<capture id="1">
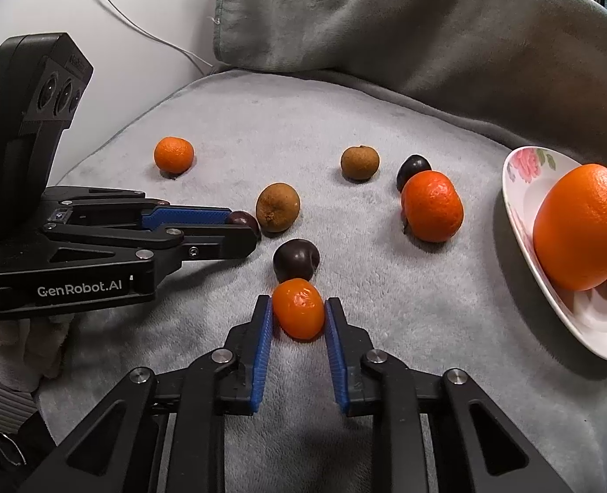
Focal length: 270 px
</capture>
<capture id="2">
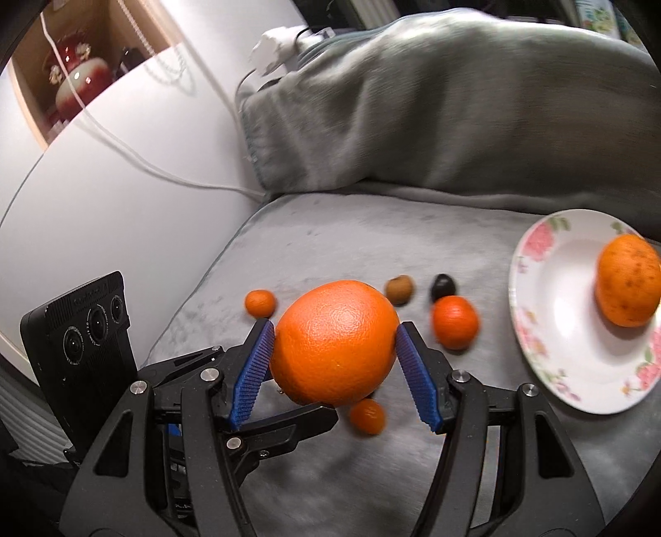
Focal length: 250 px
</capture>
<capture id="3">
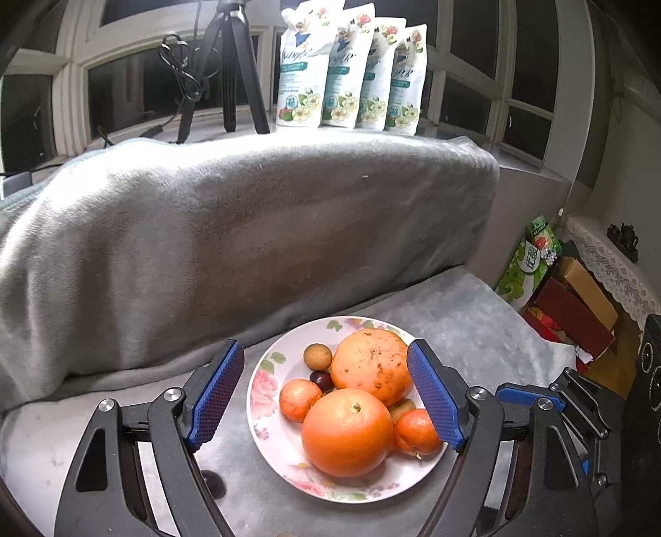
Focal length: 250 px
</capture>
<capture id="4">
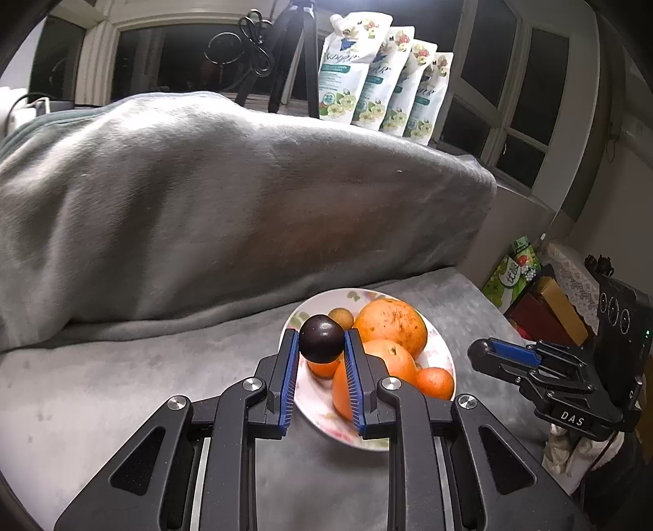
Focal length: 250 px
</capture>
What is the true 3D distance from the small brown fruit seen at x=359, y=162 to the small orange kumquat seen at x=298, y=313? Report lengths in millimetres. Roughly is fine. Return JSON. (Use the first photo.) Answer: {"value_mm": 110}
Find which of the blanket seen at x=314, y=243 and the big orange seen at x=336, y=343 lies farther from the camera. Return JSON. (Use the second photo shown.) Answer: {"value": "blanket"}
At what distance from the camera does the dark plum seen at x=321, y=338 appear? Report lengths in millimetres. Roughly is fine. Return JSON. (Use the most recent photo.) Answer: {"value_mm": 115}
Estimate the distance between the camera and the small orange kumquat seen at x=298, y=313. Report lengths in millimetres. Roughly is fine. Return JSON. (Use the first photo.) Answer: {"value_mm": 114}
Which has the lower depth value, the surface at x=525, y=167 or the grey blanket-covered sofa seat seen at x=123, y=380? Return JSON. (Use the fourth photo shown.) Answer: {"value": "grey blanket-covered sofa seat seen at x=123, y=380"}
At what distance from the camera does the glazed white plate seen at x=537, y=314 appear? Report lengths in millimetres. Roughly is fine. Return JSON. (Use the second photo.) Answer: {"value_mm": 138}
